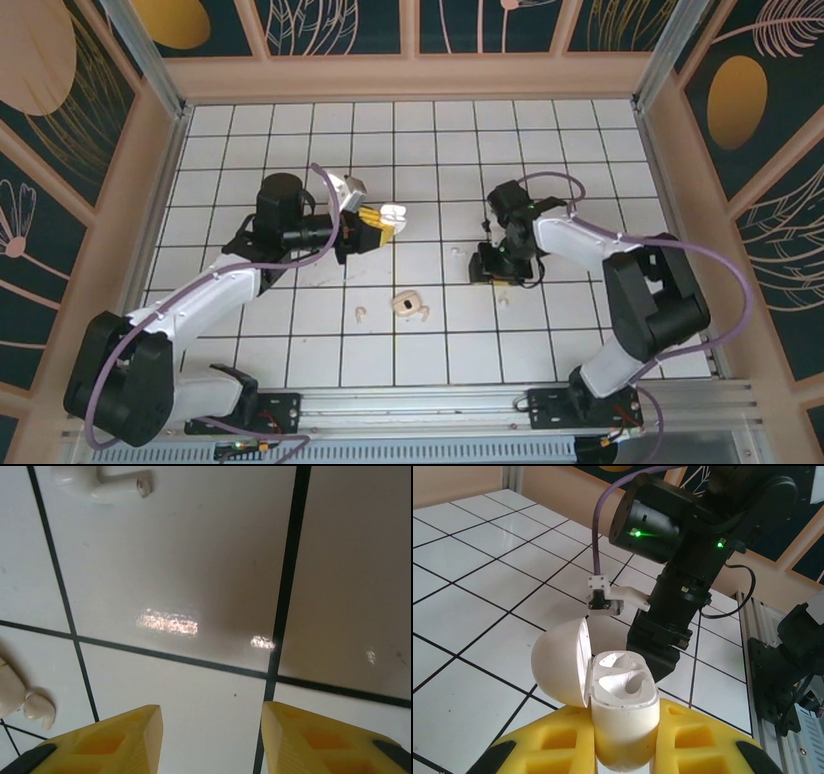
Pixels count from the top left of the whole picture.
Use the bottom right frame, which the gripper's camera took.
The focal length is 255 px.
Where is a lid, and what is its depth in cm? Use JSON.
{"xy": [559, 667], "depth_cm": 6.8}
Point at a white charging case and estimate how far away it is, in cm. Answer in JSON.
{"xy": [623, 713], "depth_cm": 6.6}
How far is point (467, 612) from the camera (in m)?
0.355
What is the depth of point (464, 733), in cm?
24.9
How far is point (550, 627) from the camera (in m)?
0.386
